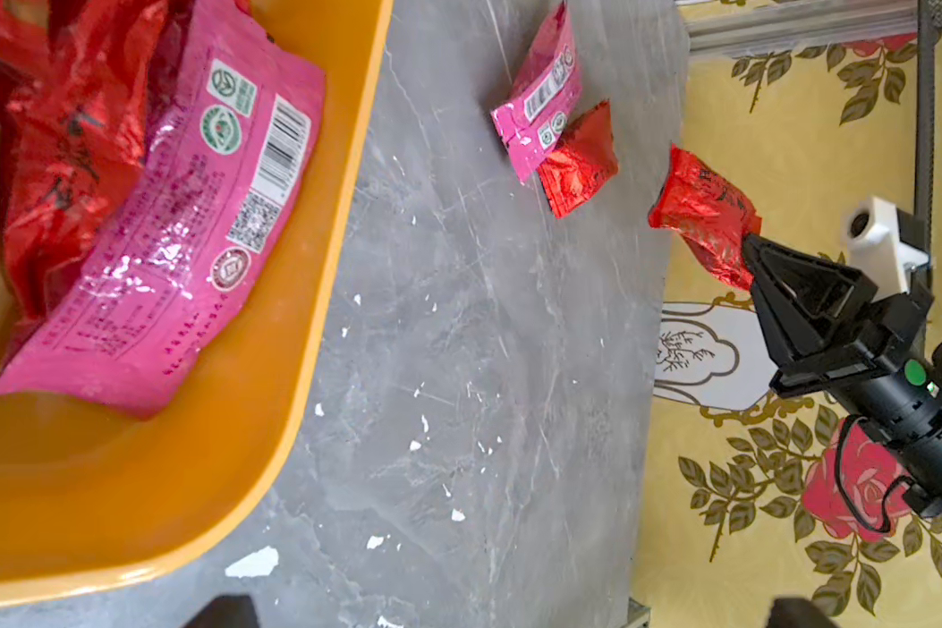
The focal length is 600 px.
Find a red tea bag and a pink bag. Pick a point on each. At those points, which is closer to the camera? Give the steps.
Red tea bag: at (577, 167), depth ~ 47.6 cm
Pink bag: at (189, 238), depth ~ 18.8 cm
Depths: 18.8 < 47.6
Closer: pink bag
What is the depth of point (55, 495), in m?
0.18
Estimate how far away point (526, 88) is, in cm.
39.7
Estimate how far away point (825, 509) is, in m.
0.70
